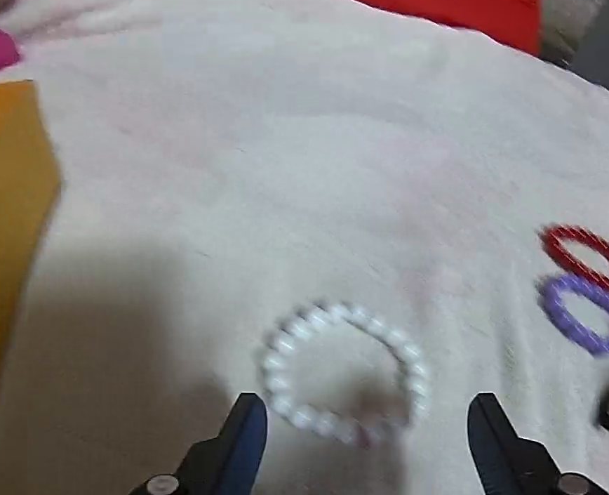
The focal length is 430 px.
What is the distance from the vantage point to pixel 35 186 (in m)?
0.167

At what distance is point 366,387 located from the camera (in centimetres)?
16.0

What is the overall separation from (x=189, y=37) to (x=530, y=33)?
2.056 ft

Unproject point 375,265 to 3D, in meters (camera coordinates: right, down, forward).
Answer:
(0.033, 0.008, 0.204)

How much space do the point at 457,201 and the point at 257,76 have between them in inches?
7.35

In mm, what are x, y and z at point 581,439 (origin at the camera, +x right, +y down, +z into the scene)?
(122, 84, 149)

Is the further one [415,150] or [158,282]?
[415,150]

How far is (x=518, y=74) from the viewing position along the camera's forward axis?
0.459 meters

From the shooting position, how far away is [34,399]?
136 mm

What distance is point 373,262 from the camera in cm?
20.5

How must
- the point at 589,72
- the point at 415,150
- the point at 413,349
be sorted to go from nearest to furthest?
the point at 413,349 < the point at 415,150 < the point at 589,72

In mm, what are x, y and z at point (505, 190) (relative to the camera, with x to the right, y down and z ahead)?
(131, -40, 263)

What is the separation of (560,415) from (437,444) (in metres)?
0.064

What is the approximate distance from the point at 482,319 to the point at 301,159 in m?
0.136

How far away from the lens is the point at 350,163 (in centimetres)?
25.5

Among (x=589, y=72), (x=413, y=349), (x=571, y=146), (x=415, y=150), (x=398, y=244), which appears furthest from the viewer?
(x=589, y=72)

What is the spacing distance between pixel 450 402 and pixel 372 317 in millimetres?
50

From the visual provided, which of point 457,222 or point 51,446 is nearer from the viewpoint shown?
point 51,446

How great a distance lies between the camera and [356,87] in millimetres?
331

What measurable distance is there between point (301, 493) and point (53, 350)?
112mm

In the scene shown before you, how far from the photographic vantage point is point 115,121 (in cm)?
26.1

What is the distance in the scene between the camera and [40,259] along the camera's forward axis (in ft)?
0.589

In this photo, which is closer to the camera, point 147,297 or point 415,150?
point 147,297
